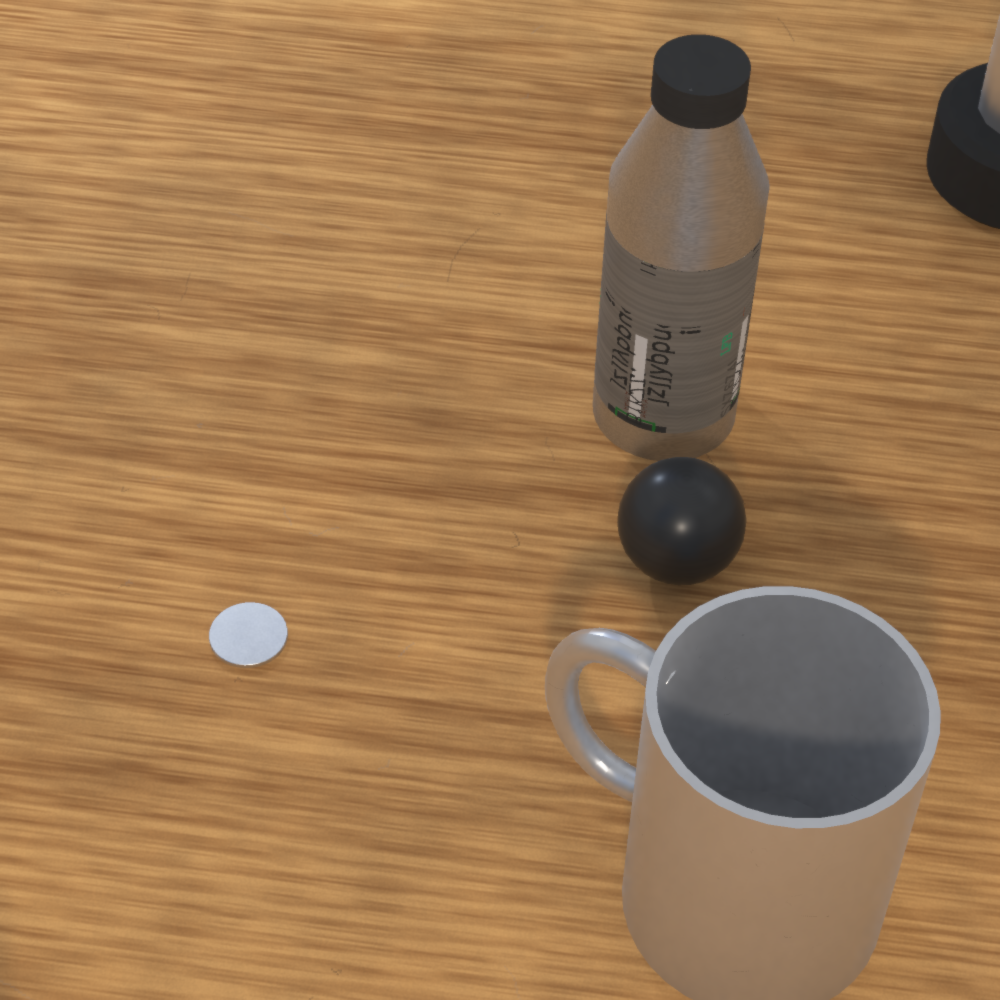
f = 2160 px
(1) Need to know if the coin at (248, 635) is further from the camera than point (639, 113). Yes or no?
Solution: No
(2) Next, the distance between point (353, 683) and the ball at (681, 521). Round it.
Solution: 12 centimetres
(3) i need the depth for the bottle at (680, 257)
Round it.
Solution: 69 centimetres
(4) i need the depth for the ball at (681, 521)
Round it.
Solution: 70 centimetres
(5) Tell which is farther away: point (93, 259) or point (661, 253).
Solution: Point (93, 259)
